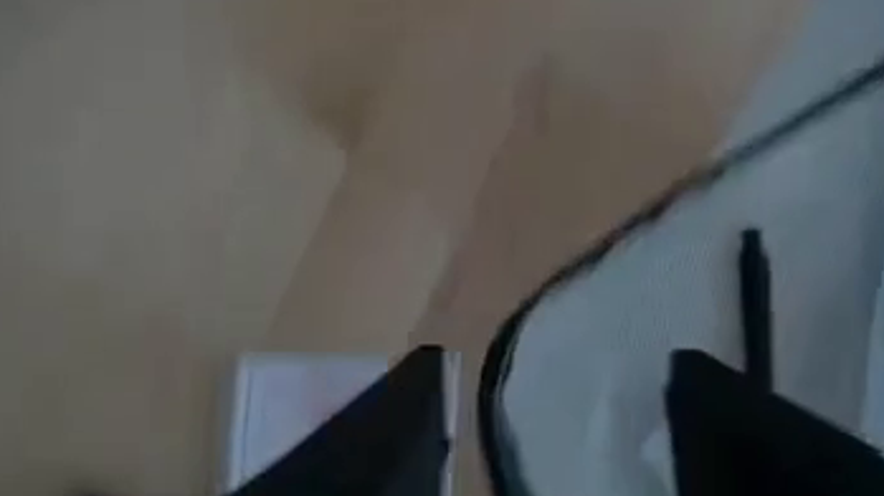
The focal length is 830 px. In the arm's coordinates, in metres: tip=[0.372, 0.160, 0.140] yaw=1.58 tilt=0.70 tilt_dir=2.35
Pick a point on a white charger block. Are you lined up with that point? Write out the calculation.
White charger block: at (292, 388)
Where the gripper would land if lowered straight down: (251, 354)
Gap right in the image ~ 0.011 m
Gap up in the image ~ -0.009 m
Image right, in the arm's axes = (cos(yaw), sin(yaw)) = (cos(1.58), sin(1.58)) = (-0.009, 1.000)
Image up, in the arm's axes = (-sin(yaw), cos(yaw)) = (-1.000, -0.009)
Move = gap right * image right + gap up * image up = 0.011 * (-0.009, 1.000) + (-0.009) * (-1.000, -0.009) = (0.009, 0.011) m
Goal = tip + move = (0.372, 0.160) + (0.009, 0.011) = (0.381, 0.171) m
Length of the move = sqrt(0.009**2 + 0.011**2) = 0.014 m
Lined up (within 0.02 m)? 0.014 < 0.02, so yes
